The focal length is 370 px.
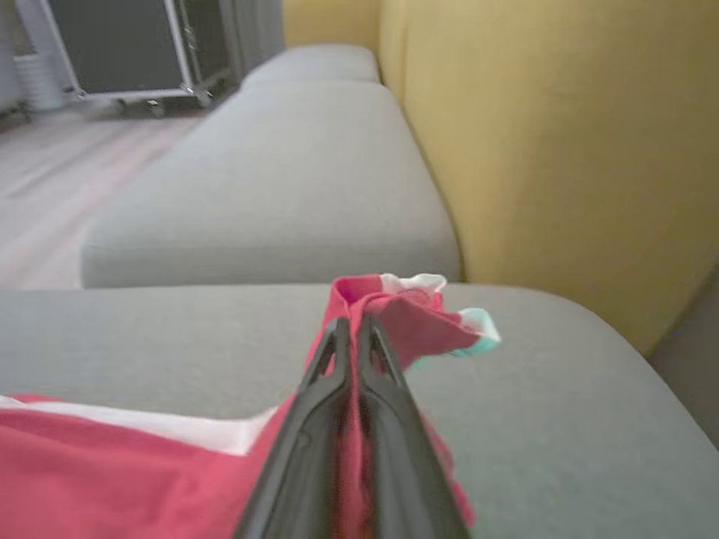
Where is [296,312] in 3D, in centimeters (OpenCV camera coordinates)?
(-5.8, 4.0, 33.5)

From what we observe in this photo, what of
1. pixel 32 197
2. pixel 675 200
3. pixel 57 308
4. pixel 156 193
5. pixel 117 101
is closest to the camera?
pixel 57 308

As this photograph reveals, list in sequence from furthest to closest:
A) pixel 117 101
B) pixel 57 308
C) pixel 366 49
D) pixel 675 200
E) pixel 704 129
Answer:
pixel 117 101 → pixel 366 49 → pixel 675 200 → pixel 704 129 → pixel 57 308

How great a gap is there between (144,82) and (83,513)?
267.1 centimetres

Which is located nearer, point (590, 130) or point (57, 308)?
point (57, 308)

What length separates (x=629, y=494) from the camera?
0.678 feet

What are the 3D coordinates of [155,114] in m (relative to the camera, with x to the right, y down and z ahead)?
(-1.293, -0.979, 2.361)

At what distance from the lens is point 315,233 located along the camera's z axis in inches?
20.03

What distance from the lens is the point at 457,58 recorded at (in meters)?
0.672

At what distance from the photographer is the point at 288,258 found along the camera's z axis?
19.60 inches

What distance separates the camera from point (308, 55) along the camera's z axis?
194.4 centimetres

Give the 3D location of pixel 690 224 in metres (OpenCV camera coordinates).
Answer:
(0.383, -0.052, 0.431)

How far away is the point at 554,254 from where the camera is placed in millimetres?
458

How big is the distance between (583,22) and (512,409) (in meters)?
0.354

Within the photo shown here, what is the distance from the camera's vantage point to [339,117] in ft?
2.978

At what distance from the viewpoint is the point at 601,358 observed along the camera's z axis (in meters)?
0.308

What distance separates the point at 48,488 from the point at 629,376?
1.277ft

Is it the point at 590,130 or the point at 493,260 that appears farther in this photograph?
the point at 493,260

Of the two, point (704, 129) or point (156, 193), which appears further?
point (156, 193)

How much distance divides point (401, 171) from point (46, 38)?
3.529m

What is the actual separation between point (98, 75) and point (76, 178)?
3.310 feet

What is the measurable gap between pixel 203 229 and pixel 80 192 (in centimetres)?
133.9

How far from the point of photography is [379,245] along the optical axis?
508 mm
